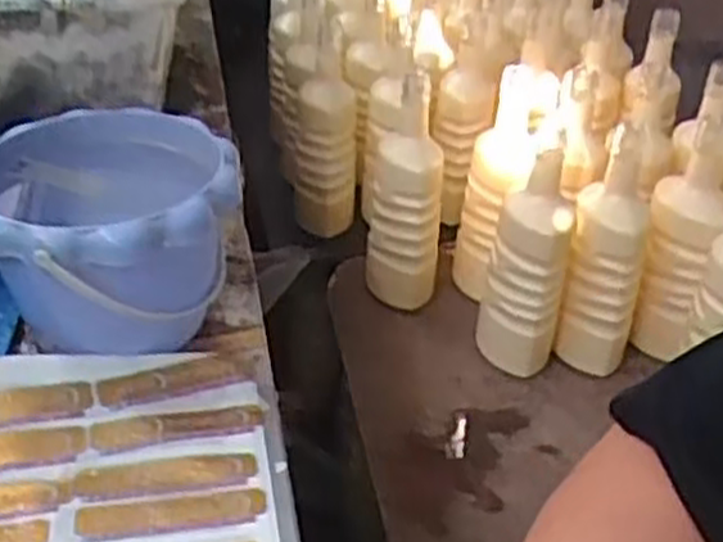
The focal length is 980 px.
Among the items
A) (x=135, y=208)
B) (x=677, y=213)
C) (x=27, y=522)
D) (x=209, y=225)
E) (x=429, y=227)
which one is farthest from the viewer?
(x=429, y=227)

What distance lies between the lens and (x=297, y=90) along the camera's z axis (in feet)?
4.117

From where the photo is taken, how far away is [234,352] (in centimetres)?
58.8

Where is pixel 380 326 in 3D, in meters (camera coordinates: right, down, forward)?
(0.021, 0.062, 1.091)

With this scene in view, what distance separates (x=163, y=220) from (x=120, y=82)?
297 mm

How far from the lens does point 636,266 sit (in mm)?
974

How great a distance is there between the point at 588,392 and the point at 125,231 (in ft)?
2.099

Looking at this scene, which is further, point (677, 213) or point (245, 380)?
point (677, 213)

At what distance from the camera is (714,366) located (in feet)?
1.136

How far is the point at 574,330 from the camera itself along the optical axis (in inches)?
39.46

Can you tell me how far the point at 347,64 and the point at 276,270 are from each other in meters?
0.401

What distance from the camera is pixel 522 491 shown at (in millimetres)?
868

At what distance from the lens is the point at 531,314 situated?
3.185 feet

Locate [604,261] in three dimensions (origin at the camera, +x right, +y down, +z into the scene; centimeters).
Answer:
(23.6, -0.9, 96.6)

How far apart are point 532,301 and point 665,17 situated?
534mm

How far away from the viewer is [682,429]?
13.38 inches

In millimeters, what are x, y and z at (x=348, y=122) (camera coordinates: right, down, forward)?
(-16, -187, 1240)

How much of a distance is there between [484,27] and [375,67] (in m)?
0.160

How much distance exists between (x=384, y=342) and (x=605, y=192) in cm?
27.7

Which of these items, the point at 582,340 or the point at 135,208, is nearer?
the point at 135,208

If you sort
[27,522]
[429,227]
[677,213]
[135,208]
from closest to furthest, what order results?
[27,522] → [135,208] → [677,213] → [429,227]

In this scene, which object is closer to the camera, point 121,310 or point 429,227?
point 121,310

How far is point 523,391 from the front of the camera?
39.84 inches
